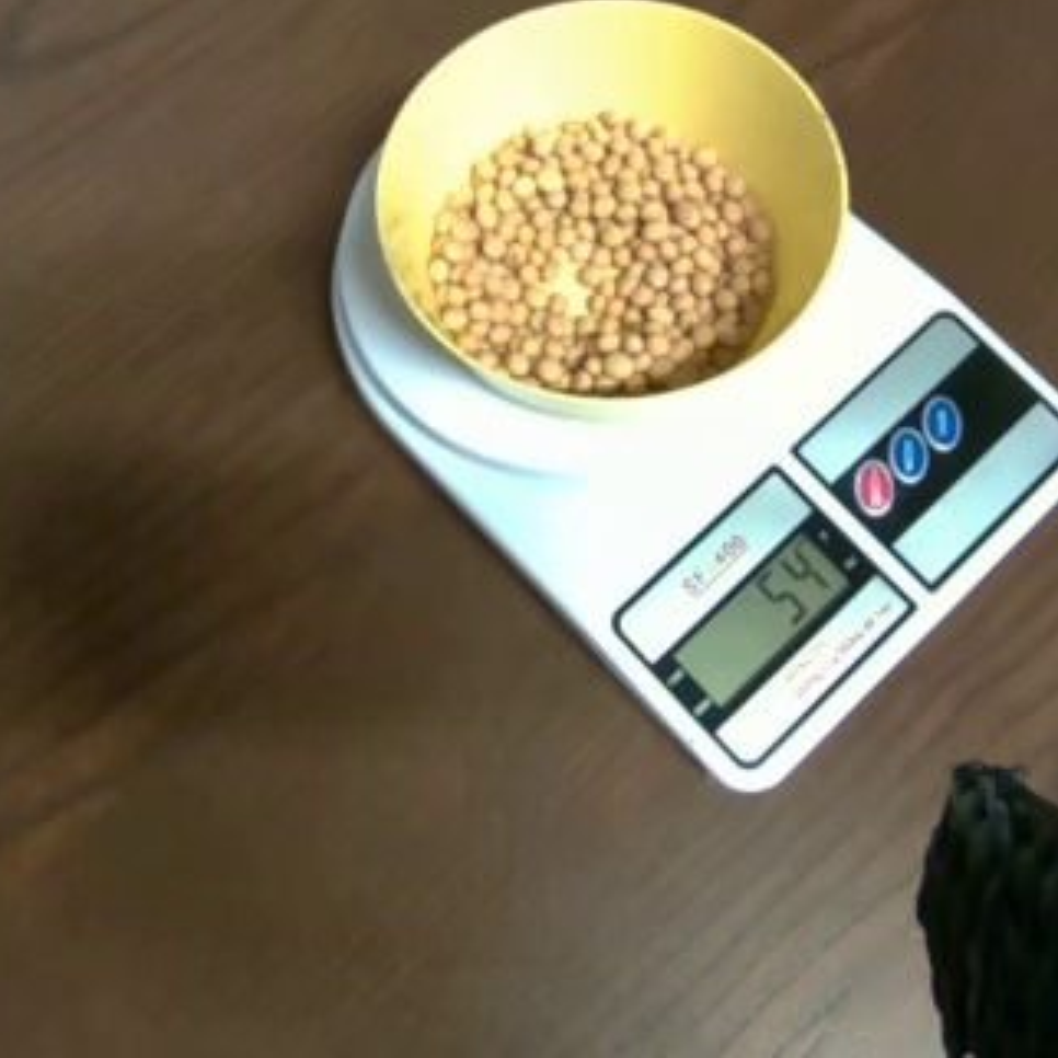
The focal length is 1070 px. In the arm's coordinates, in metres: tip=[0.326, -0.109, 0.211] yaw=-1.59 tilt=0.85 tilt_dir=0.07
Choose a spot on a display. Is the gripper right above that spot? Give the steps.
Display: at (770, 612)
Spot straight below the gripper: (510, 883)
Offset right in the picture ≈ 0.074 m
Offset up in the picture ≈ 0.071 m
Picture right, in the arm's axes = (cos(yaw), sin(yaw)) = (cos(-1.59), sin(-1.59)) = (-0.019, -1.000)
Picture up, in the arm's axes = (-sin(yaw), cos(yaw)) = (1.000, -0.019)
Move = offset right * picture right + offset up * picture up = 0.074 * (-0.019, -1.000) + 0.071 * (1.000, -0.019) = (0.070, -0.075) m
New position = tip + move = (0.326, -0.109) + (0.070, -0.075) = (0.396, -0.184) m
Length of the move = sqrt(0.070^2 + (-0.075)^2) = 0.103 m
Lined up (within 0.02 m)? 0.103 >= 0.02, so no
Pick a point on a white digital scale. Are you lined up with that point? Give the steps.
White digital scale: at (754, 543)
Spot straight below the gripper: (510, 883)
Offset right in the picture ≈ 0.070 m
Offset up in the picture ≈ 0.090 m
Picture right, in the arm's axes = (cos(yaw), sin(yaw)) = (cos(-1.59), sin(-1.59)) = (-0.019, -1.000)
Picture up, in the arm's axes = (-sin(yaw), cos(yaw)) = (1.000, -0.019)
Move = offset right * picture right + offset up * picture up = 0.070 * (-0.019, -1.000) + 0.090 * (1.000, -0.019) = (0.089, -0.072) m
New position = tip + move = (0.326, -0.109) + (0.089, -0.072) = (0.415, -0.181) m
Length of the move = sqrt(0.089^2 + (-0.072)^2) = 0.114 m
Lined up (within 0.02 m)? 0.114 >= 0.02, so no
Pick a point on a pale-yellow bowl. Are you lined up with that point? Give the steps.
Pale-yellow bowl: at (639, 57)
Spot straight below the gripper: (510, 883)
Offset right in the picture ≈ 0.043 m
Offset up in the picture ≈ 0.219 m
Picture right, in the arm's axes = (cos(yaw), sin(yaw)) = (cos(-1.59), sin(-1.59)) = (-0.019, -1.000)
Picture up, in the arm's axes = (-sin(yaw), cos(yaw)) = (1.000, -0.019)
Move = offset right * picture right + offset up * picture up = 0.043 * (-0.019, -1.000) + 0.219 * (1.000, -0.019) = (0.218, -0.047) m
New position = tip + move = (0.326, -0.109) + (0.218, -0.047) = (0.544, -0.156) m
Length of the move = sqrt(0.218^2 + (-0.047)^2) = 0.223 m
Lined up (within 0.02 m)? 0.223 >= 0.02, so no
